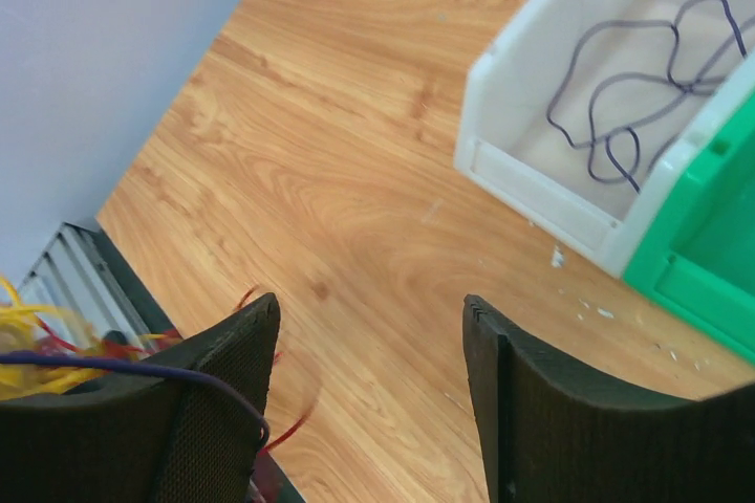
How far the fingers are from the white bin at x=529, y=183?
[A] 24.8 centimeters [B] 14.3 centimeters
B
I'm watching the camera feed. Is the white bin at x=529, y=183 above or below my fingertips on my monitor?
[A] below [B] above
B
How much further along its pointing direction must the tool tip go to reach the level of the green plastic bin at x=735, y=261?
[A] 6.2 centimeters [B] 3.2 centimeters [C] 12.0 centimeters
A
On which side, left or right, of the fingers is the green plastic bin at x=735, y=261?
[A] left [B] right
B
